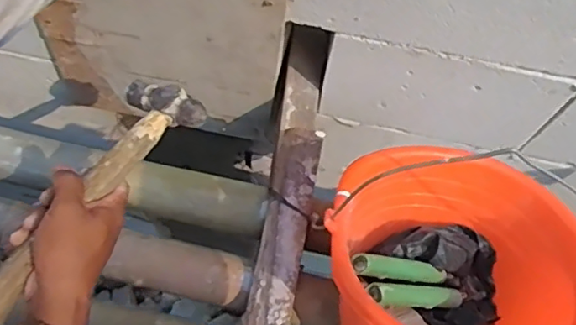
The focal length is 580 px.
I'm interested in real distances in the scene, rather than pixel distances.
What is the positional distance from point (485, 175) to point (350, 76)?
0.31m

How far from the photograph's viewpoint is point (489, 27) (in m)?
0.61

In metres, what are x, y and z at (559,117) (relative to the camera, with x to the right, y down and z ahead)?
(0.344, -0.058, 0.738)

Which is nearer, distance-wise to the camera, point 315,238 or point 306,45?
point 315,238

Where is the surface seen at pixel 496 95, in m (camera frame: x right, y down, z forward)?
(0.259, -0.083, 0.721)

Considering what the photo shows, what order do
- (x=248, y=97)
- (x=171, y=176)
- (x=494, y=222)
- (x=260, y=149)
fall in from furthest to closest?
(x=260, y=149) → (x=248, y=97) → (x=171, y=176) → (x=494, y=222)

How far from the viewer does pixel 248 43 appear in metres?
0.71

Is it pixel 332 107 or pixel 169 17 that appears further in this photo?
pixel 332 107

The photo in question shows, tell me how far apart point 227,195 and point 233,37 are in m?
0.20

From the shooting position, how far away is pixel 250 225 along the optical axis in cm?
67.0

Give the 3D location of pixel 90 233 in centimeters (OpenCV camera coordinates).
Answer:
(-16.6, 6.0, 47.9)

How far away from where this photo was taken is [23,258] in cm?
48.5

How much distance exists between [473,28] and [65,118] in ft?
2.50

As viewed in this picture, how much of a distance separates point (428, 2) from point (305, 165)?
0.22 metres

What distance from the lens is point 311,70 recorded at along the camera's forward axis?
85.4 cm

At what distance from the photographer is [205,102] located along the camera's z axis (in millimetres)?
857

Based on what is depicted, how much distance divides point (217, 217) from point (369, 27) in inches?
11.01

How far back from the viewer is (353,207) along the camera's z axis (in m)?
0.56

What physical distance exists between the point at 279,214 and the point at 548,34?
1.117 ft

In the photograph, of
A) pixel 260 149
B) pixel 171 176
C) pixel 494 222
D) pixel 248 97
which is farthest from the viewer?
pixel 260 149

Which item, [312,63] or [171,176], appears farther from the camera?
[312,63]

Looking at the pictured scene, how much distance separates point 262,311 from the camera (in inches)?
23.19

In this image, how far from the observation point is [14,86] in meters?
1.05
